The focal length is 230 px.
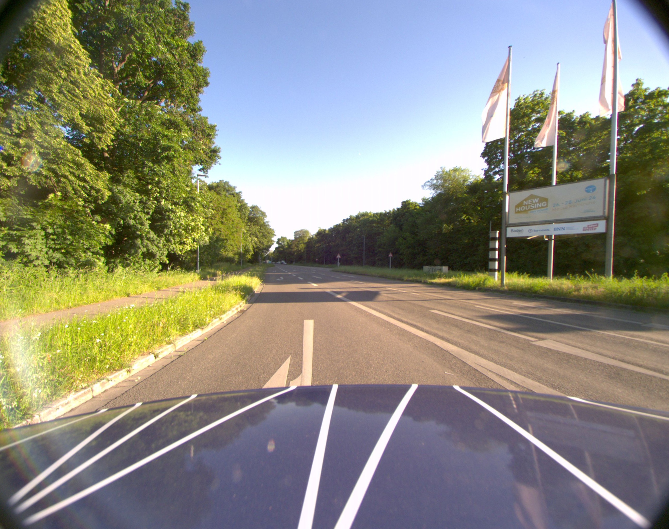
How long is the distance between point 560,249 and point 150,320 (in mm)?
31591

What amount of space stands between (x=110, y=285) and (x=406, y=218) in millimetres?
52446

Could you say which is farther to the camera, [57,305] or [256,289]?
[256,289]

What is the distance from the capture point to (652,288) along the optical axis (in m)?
7.23

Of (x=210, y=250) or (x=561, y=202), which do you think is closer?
(x=561, y=202)

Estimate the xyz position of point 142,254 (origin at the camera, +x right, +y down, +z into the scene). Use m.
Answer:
(-11.50, -0.77, 13.96)

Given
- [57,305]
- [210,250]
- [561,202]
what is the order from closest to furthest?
1. [57,305]
2. [561,202]
3. [210,250]

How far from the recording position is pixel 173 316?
5.97m

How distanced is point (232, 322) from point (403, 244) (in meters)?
40.8

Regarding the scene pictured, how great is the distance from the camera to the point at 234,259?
42.8 m

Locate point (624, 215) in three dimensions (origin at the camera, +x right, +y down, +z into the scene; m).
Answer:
(24.46, -4.41, 19.93)

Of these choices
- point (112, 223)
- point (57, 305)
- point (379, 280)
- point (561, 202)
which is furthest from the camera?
point (379, 280)

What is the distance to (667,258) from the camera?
63.3 ft

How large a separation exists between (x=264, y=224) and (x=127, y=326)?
74.9 m

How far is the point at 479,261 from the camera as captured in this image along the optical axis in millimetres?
31009

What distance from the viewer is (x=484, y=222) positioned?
108 ft

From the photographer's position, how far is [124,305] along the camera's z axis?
27.4 feet

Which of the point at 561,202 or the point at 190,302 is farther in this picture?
the point at 561,202

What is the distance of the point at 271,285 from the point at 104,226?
940 centimetres

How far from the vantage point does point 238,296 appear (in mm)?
8519

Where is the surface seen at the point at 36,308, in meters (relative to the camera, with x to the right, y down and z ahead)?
(-8.27, 1.15, 6.49)

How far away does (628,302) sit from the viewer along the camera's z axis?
7023 mm

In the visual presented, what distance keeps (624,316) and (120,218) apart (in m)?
19.9
